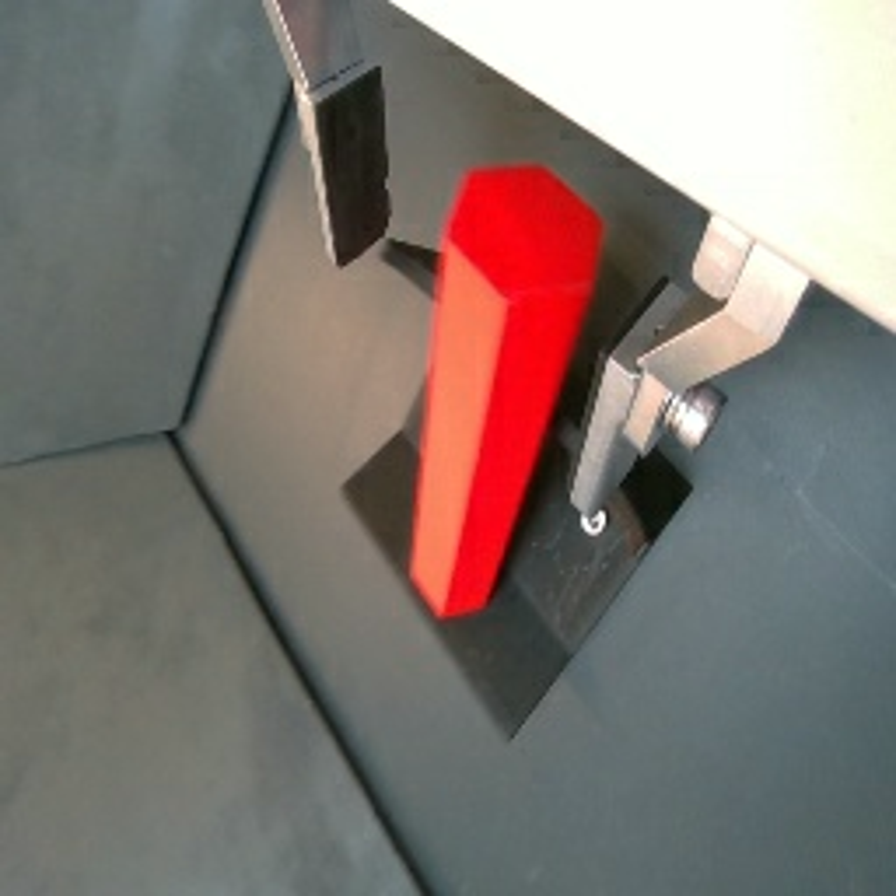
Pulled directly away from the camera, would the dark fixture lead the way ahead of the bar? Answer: yes
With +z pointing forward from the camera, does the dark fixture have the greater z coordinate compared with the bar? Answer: yes
